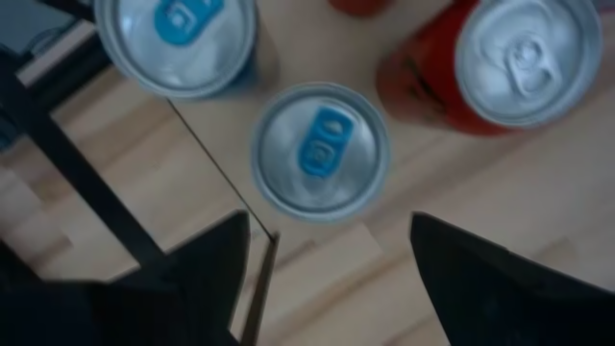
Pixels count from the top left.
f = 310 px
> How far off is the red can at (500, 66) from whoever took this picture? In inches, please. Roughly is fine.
5 inches
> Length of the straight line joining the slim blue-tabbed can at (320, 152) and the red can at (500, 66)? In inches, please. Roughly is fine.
3 inches
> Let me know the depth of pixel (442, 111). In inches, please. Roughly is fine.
5 inches
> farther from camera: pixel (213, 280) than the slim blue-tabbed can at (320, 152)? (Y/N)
N
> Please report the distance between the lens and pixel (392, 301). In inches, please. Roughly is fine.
13 inches
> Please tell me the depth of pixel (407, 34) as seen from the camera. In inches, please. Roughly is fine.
9 inches
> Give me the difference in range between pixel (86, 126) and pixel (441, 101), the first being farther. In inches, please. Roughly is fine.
6 inches
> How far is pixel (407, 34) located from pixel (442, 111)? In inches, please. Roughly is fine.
5 inches
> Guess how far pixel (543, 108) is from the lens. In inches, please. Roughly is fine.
5 inches
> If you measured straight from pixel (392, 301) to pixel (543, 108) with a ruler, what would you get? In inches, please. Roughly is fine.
10 inches
